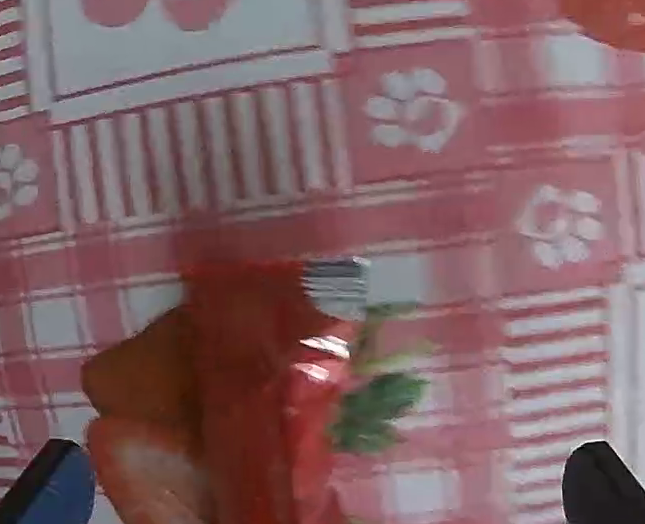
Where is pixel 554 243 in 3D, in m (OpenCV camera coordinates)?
(0.061, -0.005, 0.155)

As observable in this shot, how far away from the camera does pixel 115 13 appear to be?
0.155 meters

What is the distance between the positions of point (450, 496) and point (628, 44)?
13.6 centimetres

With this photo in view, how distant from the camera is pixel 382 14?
150 millimetres

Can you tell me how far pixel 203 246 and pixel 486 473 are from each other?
101 millimetres

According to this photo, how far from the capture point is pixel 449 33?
149mm

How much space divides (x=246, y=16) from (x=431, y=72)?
0.165 ft

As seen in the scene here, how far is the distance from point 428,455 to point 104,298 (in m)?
0.101

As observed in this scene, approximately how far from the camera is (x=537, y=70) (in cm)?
14.9

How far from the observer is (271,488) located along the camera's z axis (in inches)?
6.38

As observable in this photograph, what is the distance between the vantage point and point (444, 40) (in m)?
0.150

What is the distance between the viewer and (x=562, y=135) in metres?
0.151

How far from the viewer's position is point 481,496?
16.7 cm

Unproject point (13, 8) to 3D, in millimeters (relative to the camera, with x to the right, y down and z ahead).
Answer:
(-92, -76, 158)

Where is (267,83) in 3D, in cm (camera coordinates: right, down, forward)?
(-1.4, -4.6, 15.5)

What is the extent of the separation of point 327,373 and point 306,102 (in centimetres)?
7.0

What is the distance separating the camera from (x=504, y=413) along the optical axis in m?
0.163

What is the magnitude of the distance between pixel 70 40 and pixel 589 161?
0.146m
